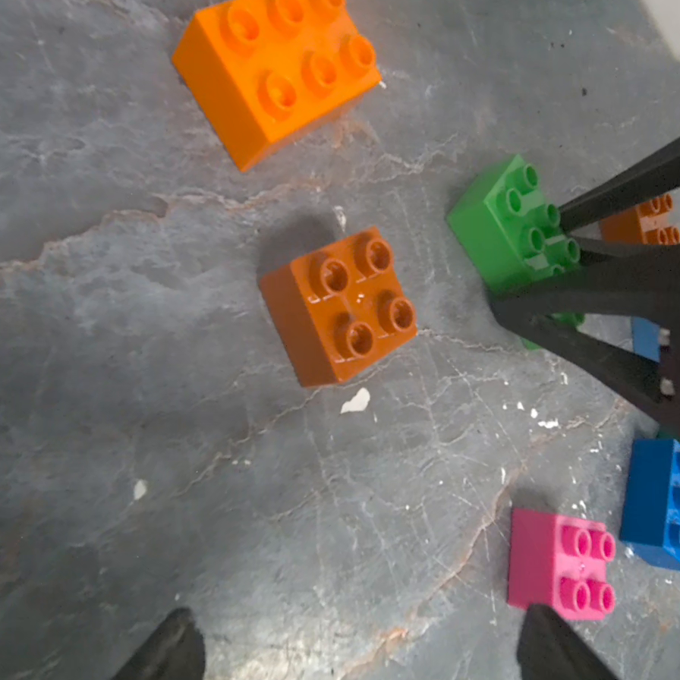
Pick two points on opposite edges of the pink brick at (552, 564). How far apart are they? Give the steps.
Actual size ≈ 3.7 cm
Endpoints: (509, 562), (606, 567)
Size in the image = √((606 − 509)² + (567 − 562)²) = 97 px
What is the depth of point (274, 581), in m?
0.13
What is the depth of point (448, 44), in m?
0.20
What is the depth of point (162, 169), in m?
0.13
